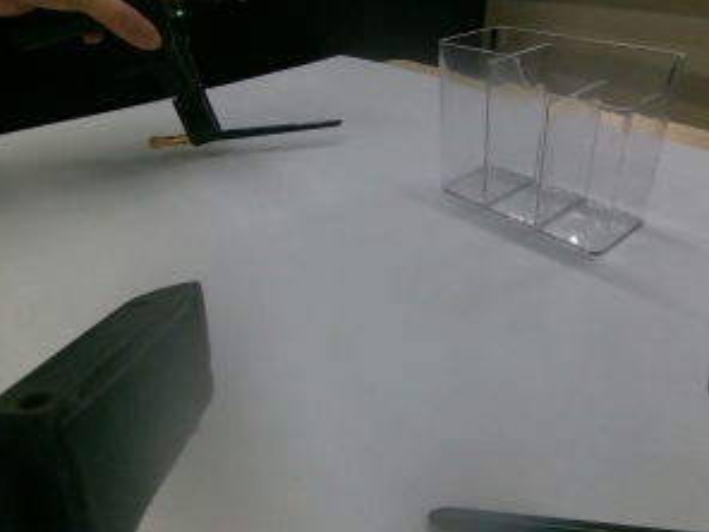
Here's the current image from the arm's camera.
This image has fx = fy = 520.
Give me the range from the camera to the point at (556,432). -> Close to 19.0 cm.
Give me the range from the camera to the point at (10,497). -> Close to 5.9 cm.
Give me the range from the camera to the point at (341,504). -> Close to 17.9 cm.
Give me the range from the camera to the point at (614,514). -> Close to 16.2 cm.
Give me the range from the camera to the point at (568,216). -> Close to 28.3 cm.
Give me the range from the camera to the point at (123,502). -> Close to 6.7 cm.
